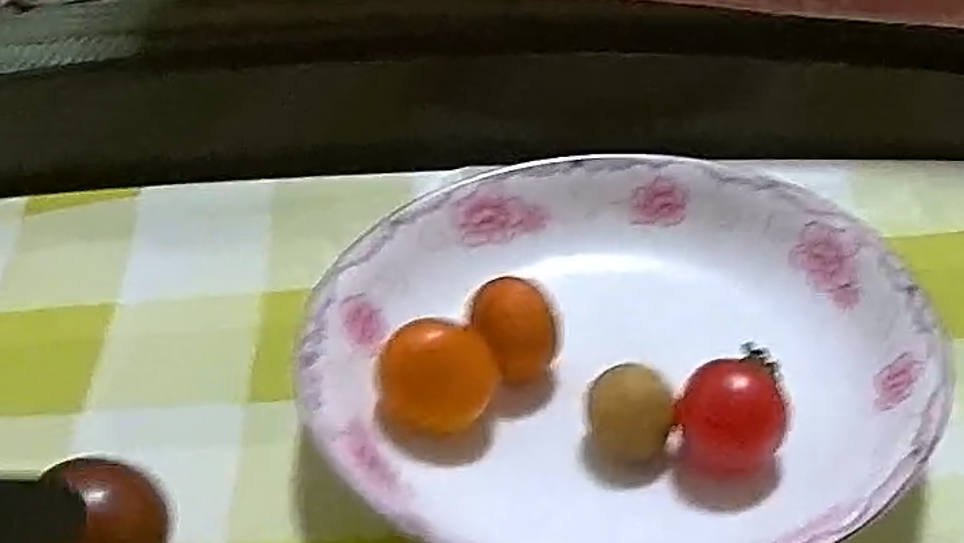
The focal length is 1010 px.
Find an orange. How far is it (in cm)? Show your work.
Pixel: (434, 369)
Endpoints: (377, 365), (495, 389)
Size in the image = √((495 - 377)² + (389 - 365)²) = 120 px
Real size ≈ 3.2 cm
Depth = focal length · real size / size in the image = 1010 · 3.2 / 120 = 26.9 cm
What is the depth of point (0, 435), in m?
0.30
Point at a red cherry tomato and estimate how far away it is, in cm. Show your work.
Pixel: (730, 411)
Endpoints: (711, 362), (749, 474)
Size in the image = √((749 - 711)² + (474 - 362)²) = 118 px
Real size ≈ 3.1 cm
Depth = focal length · real size / size in the image = 1010 · 3.1 / 118 = 26.5 cm
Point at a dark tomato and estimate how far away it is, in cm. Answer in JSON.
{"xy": [124, 510], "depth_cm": 23.1}
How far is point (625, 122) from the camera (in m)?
0.37
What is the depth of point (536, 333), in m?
0.28
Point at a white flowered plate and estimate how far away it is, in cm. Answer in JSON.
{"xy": [670, 263], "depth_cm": 32.9}
